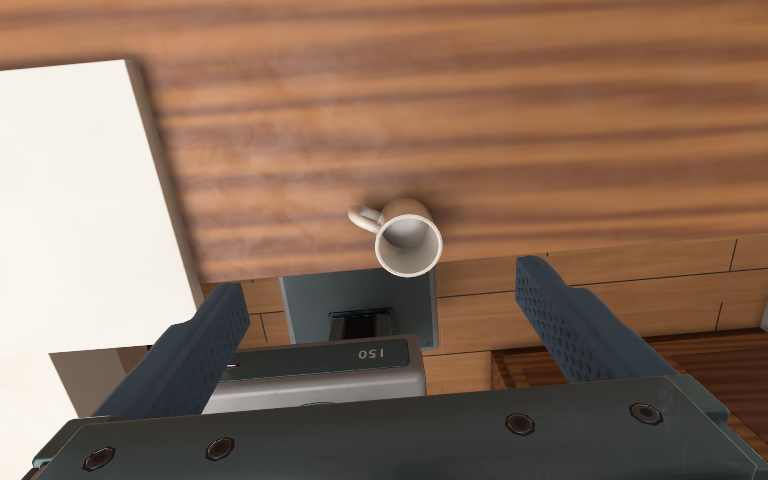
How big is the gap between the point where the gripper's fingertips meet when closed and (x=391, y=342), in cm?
37.1

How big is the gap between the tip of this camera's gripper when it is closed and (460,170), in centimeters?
32.4

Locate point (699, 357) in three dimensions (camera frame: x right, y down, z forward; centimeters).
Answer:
(103.6, 38.6, 129.4)

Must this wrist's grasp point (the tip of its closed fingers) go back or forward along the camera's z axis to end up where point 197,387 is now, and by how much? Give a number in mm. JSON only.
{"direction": "back", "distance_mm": 44}

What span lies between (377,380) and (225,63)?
0.386m

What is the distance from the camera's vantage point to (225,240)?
483mm

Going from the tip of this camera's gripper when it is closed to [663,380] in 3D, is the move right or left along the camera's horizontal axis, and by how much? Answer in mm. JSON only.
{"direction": "right", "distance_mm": 52}

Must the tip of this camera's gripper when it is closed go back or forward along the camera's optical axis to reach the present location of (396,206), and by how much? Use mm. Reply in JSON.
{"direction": "forward", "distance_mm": 273}

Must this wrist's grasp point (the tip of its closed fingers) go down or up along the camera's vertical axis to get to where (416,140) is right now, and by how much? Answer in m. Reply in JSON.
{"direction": "up", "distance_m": 0.133}

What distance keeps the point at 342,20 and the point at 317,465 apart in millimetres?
428

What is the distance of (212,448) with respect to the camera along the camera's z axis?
0.066 metres

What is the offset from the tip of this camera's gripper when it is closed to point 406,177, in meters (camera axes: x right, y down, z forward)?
(0.028, -0.094, 0.296)

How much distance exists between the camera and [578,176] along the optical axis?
0.461 meters

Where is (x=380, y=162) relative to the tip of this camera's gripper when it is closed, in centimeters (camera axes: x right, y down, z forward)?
(-0.2, -11.0, 29.0)

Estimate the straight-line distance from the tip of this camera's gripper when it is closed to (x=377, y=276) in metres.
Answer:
0.907

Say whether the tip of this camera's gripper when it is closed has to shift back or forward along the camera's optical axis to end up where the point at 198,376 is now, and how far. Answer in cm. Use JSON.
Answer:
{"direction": "back", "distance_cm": 4.2}

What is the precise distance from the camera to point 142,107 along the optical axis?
1.353 ft

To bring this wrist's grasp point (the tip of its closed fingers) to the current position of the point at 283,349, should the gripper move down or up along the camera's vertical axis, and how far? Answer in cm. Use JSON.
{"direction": "down", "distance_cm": 12.5}

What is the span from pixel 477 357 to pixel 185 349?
146.5 cm

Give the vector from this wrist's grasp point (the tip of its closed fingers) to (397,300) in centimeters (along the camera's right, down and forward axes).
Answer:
(3.9, 14.7, 93.1)
